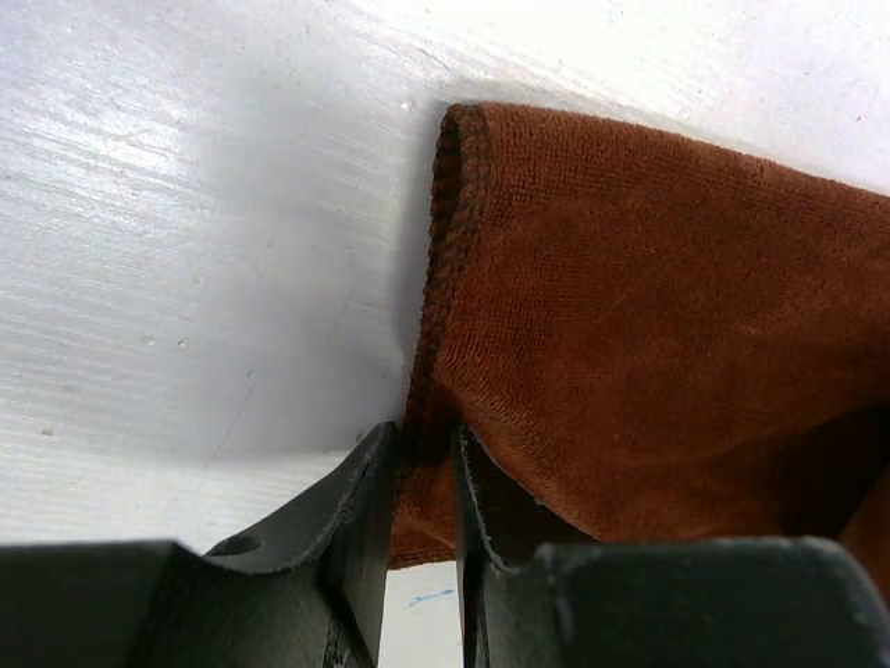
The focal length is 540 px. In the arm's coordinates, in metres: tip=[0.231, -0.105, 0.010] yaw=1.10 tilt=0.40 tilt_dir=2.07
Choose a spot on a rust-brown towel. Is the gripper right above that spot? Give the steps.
Rust-brown towel: pixel (657, 320)
Going straight down, the gripper lands at: (424, 428)
Error right in the image ≈ 0.064 m
Error up in the image ≈ 0.027 m
Image right, in the arm's axes = (cos(yaw), sin(yaw)) = (cos(1.10), sin(1.10)) = (0.454, 0.891)
Image up, in the arm's axes = (-sin(yaw), cos(yaw)) = (-0.891, 0.454)
Move = error right · image right + error up · image up = 0.064 · (0.454, 0.891) + 0.027 · (-0.891, 0.454) = (0.005, 0.069) m
Target = tip + move = (0.231, -0.105) + (0.005, 0.069) = (0.236, -0.036) m
Distance to move = √(0.005² + 0.069²) = 0.069 m
Lined up (within 0.02 m)? 0.069 ≥ 0.02, so no
